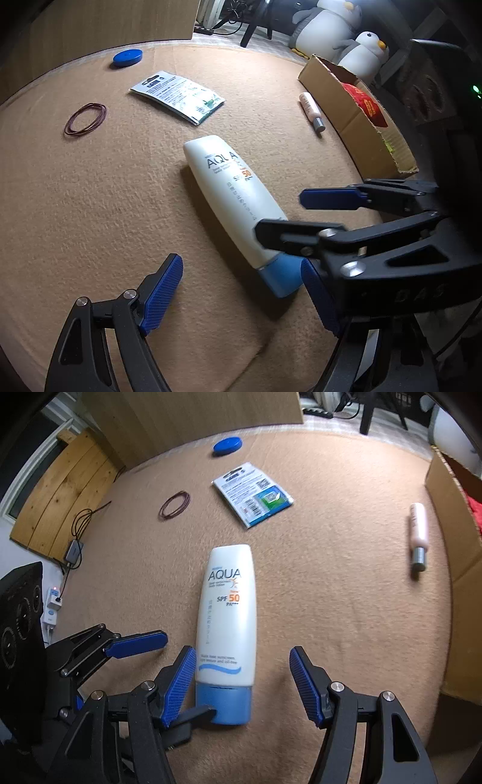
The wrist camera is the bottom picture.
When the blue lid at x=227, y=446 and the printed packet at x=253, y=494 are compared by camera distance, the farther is the blue lid.
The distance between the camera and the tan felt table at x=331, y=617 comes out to 0.13 m.
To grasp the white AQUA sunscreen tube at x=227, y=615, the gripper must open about 0.04 m.
